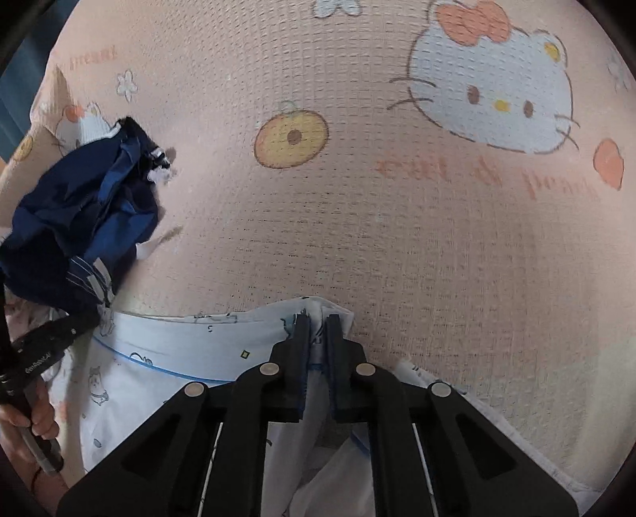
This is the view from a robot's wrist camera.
In camera coordinates, pixel column 191, row 105 has a depth of 21.0 centimetres.
Pixel column 362, row 225 is at a depth of 15.8 centimetres.
Given pixel column 272, row 137 and pixel column 137, row 389, the farther one from the lens is pixel column 272, row 137.
The camera's distance to pixel column 408, row 224 comes out to 15.0 centimetres.
Pixel column 382, row 214 sits 15.8 centimetres from the camera.
The distance from the camera to pixel column 284, row 144 is 20.5 centimetres.
Pixel column 382, row 214 and pixel column 272, row 137 sit about 13.3 centimetres from each other.
